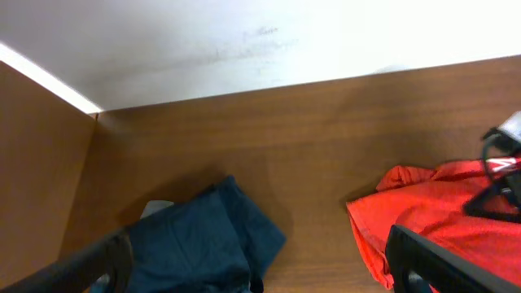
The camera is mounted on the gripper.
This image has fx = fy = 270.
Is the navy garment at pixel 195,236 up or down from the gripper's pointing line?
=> down
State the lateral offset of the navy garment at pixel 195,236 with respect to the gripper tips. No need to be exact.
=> 11cm left
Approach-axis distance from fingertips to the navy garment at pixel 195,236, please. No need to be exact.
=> 27cm
